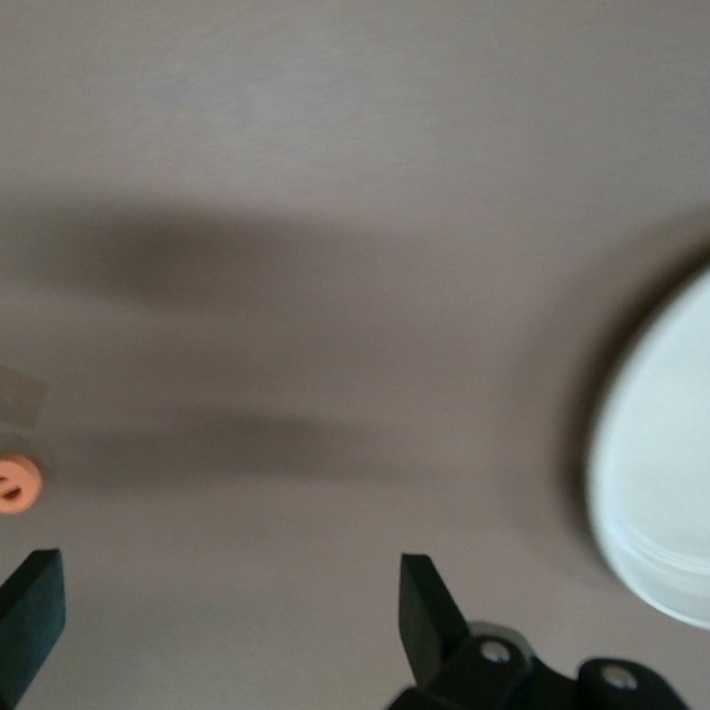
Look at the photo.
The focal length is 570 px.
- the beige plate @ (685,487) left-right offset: Right 20.3 centimeters
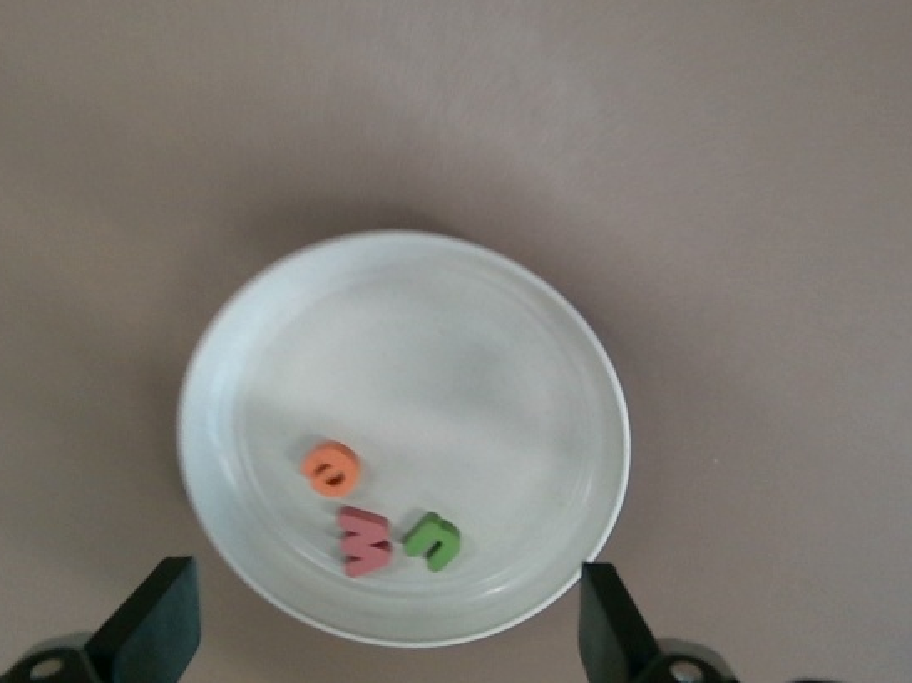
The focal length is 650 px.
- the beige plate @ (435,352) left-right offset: Right 1.1 centimeters
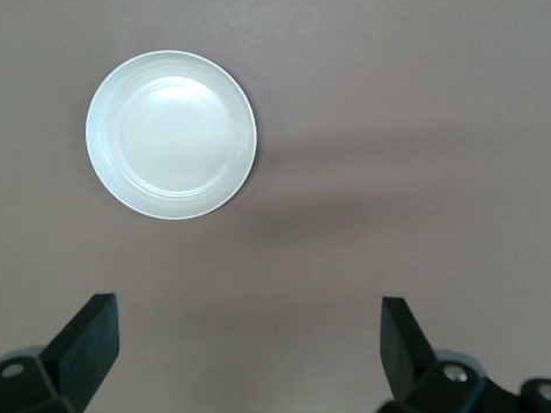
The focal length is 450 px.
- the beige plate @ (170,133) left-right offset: Left 12.0 centimeters
